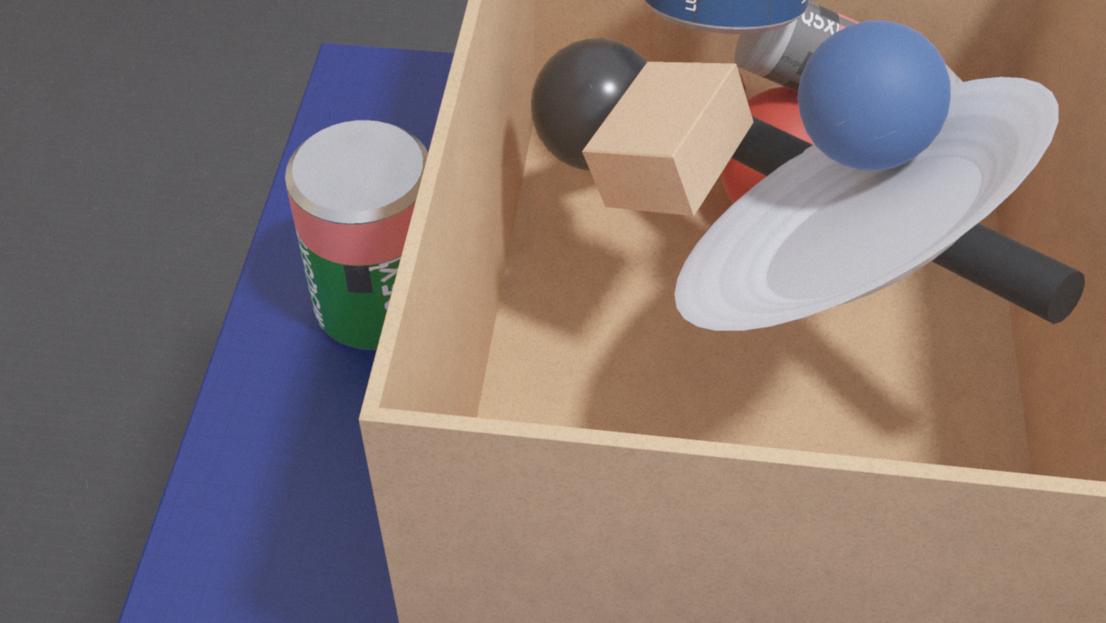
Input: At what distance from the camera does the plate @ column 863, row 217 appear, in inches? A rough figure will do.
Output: 22 inches
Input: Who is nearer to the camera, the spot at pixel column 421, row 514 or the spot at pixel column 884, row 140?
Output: The spot at pixel column 421, row 514
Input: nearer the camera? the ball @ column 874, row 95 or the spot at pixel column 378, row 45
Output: The ball @ column 874, row 95
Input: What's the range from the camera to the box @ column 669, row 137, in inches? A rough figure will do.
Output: 22 inches
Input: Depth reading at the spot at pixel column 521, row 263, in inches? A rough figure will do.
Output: 30 inches
